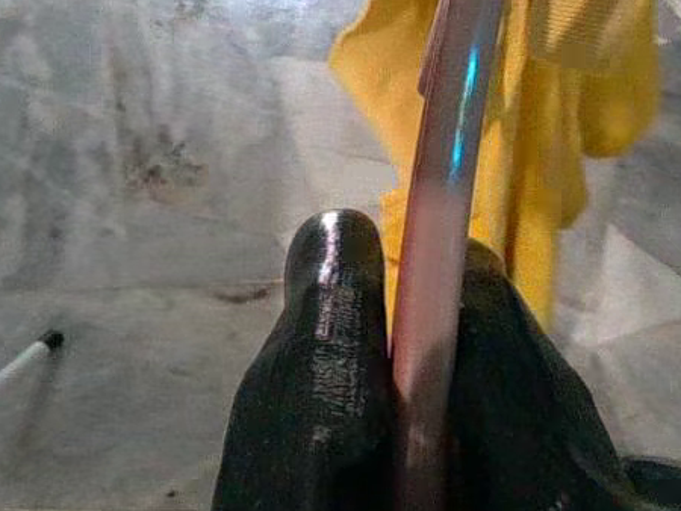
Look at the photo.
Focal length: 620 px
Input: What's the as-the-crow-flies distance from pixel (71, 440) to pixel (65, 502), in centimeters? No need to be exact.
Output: Around 8cm
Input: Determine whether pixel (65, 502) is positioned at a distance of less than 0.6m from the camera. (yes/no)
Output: No
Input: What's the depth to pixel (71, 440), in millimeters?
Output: Around 848mm
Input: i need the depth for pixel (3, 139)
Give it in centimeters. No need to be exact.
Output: Around 116cm
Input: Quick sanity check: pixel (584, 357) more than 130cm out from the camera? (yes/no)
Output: No
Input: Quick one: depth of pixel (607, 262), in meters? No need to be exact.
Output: Around 0.87m
